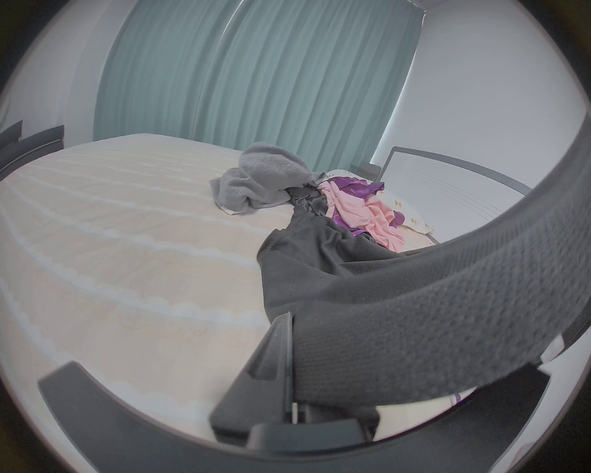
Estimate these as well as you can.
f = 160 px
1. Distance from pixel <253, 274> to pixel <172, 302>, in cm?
I get 8.6 cm.
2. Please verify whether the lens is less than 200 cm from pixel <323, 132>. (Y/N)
Y
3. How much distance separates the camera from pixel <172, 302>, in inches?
I'd say 4.4 in.
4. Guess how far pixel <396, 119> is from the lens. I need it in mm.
About 1073 mm from the camera.
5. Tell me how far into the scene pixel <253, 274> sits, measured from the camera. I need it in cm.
The depth is 17.2 cm.
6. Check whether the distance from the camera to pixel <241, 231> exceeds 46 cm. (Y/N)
N
